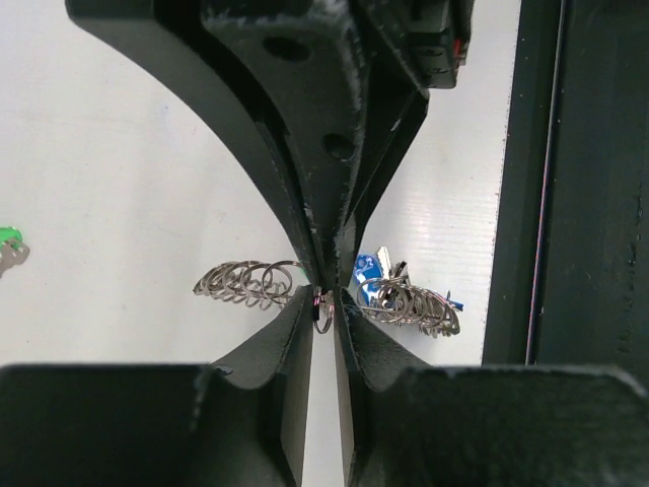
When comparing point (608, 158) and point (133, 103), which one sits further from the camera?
point (133, 103)

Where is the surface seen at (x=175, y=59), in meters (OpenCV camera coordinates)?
(-0.030, -0.038, 0.079)

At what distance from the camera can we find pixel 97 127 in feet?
1.223

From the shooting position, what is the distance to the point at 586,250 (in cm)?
29.9

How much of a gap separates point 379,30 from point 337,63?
0.013m

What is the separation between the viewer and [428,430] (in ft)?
0.108

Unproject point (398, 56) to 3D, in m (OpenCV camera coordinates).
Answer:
(0.017, -0.046, 0.094)

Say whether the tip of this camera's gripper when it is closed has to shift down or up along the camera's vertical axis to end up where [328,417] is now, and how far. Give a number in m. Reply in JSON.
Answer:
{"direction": "down", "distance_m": 0.116}

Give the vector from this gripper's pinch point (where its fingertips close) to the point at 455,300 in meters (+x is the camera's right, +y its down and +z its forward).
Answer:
(0.103, 0.023, 0.162)

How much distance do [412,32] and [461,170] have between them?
0.243m

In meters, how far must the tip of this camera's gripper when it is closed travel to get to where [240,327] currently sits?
0.201

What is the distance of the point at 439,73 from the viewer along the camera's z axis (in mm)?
120

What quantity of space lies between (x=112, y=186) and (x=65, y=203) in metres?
0.049

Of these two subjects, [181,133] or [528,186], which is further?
[181,133]

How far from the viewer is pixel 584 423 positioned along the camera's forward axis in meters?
0.031

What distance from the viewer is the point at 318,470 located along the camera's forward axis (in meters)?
0.311

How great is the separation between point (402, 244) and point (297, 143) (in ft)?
0.773

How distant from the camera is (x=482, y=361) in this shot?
305 millimetres

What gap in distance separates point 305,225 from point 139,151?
0.976ft

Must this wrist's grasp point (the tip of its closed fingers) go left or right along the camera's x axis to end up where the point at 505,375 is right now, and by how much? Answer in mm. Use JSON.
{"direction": "right", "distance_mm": 17}

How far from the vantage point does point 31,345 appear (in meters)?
0.357

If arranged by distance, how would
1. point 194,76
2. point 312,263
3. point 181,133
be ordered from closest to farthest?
1. point 194,76
2. point 312,263
3. point 181,133

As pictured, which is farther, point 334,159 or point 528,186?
point 528,186

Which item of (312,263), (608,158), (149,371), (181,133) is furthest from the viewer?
(181,133)

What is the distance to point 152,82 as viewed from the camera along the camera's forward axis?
1.214 ft

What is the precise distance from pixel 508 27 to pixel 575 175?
13.6cm

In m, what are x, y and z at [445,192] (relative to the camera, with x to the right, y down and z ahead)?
(0.096, -0.047, 0.322)
